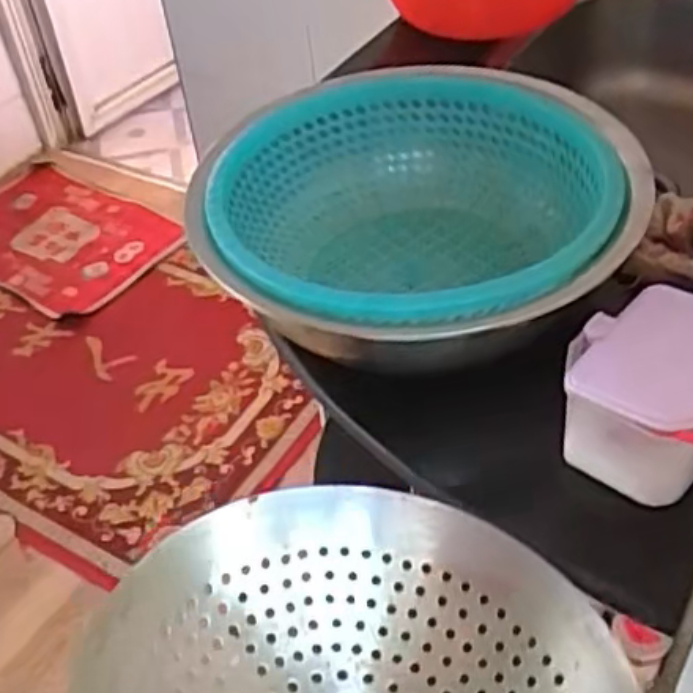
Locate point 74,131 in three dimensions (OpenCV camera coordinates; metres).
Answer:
(-0.755, -0.599, 2.495)

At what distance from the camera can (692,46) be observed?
117.0 cm

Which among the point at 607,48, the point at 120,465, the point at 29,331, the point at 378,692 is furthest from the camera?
the point at 29,331

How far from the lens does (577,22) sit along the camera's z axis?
122.1cm

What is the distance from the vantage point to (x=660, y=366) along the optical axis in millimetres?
534

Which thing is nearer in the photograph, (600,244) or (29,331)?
(600,244)

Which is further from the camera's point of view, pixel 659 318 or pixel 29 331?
pixel 29 331

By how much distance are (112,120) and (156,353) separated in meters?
0.986

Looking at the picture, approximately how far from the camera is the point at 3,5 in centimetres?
214.8

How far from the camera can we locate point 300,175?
0.780m

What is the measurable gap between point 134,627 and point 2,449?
1365mm

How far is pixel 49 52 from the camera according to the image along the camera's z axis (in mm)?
2328

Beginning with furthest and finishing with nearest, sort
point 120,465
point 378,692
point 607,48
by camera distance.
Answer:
point 120,465 → point 607,48 → point 378,692

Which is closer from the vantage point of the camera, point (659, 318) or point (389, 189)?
point (659, 318)

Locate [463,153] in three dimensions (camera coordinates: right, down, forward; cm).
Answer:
(10.6, -17.4, 80.5)

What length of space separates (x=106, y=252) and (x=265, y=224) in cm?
142.5

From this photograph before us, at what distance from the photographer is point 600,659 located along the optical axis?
1.583 feet

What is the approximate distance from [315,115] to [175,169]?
1.715 m

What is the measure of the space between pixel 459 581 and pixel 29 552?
1228 millimetres

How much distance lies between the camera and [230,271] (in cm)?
61.2

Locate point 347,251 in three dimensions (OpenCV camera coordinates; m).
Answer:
(0.001, -0.082, 0.767)

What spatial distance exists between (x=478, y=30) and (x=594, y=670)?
0.755 metres

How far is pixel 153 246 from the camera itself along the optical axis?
2080 mm
